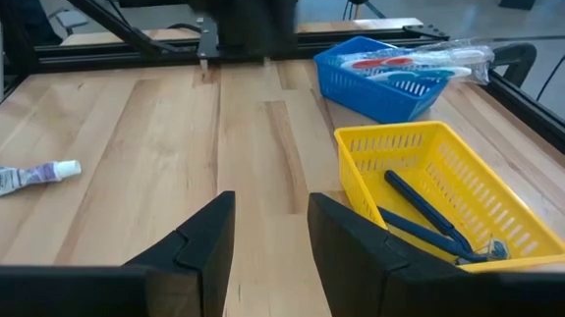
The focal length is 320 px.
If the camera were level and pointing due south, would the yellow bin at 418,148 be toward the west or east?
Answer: West
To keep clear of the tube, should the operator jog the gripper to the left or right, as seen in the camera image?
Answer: Right
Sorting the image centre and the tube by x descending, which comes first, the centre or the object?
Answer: The centre
